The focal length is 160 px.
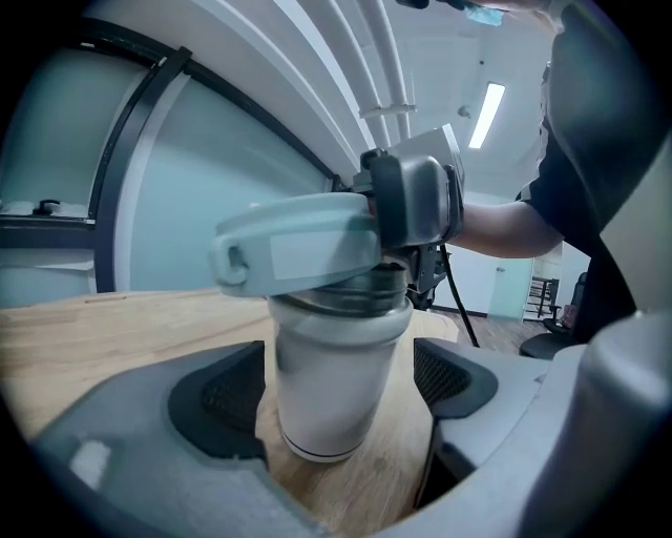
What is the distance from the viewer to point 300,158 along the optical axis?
122.0 cm

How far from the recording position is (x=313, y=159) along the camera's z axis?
1.310 meters

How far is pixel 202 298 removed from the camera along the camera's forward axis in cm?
35.6

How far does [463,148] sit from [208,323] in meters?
3.903

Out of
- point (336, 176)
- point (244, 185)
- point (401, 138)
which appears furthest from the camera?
point (336, 176)

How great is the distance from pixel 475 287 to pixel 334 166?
329.6 cm

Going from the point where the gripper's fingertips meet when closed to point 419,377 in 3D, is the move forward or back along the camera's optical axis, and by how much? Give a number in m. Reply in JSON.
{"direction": "back", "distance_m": 0.051}

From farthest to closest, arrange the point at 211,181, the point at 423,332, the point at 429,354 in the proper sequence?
the point at 211,181
the point at 423,332
the point at 429,354

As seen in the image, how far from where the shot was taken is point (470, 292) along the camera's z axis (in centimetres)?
258.6

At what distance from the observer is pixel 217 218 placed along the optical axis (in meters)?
0.737

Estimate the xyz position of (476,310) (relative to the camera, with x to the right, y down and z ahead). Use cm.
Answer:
(282.3, 89.8, 256.5)

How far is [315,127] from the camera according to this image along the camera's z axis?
0.913 m

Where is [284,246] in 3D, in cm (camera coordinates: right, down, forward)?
(-2.5, -0.9, 7.0)

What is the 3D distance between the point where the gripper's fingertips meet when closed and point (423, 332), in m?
0.345

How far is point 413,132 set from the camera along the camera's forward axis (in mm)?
2085

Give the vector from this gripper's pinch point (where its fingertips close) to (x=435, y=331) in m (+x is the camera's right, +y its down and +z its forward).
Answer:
(0.250, 0.119, 0.254)

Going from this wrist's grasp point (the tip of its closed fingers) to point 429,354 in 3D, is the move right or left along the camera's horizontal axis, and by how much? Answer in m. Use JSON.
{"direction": "right", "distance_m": 0.028}

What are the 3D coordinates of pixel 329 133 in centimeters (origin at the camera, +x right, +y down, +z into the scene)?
(-6.6, -98.8, 97.2)

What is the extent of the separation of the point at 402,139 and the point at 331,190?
89.5 cm

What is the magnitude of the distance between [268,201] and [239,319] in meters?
0.981

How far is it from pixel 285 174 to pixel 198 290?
42.07 inches

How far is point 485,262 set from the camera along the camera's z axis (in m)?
2.426

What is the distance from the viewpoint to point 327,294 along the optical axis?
0.235ft

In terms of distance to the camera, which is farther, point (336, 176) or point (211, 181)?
point (336, 176)

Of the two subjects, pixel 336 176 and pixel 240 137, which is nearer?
pixel 240 137

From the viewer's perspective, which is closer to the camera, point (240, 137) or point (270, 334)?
point (270, 334)

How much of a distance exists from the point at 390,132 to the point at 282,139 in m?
0.947
